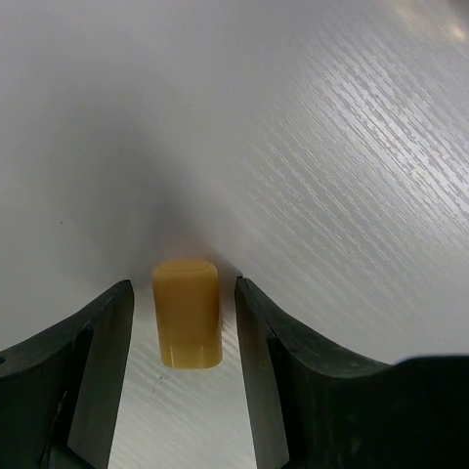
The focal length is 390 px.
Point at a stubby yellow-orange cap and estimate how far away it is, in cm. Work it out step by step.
Location: (187, 313)
Opposite edges: (185, 259), (189, 368)
Size in the image = sqrt((189 - 185)**2 + (368 - 259)**2) = 109 px
True size ~ 3.9 cm
Depth = focal length * true size / size in the image = 390 * 3.9 / 109 = 14.0 cm
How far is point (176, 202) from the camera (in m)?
0.14
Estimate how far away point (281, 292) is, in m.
0.15
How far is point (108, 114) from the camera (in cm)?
13.2
